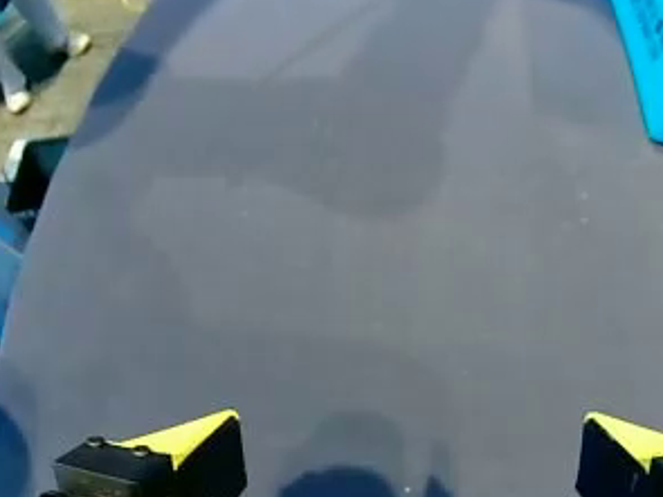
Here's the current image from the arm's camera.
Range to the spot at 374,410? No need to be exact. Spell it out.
thirty-five centimetres
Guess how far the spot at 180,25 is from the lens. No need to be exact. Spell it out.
fifty-three centimetres
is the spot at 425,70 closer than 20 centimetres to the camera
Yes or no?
no
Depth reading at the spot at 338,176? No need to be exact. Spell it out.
forty-three centimetres
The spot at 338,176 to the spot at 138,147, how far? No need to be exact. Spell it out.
twenty-two centimetres
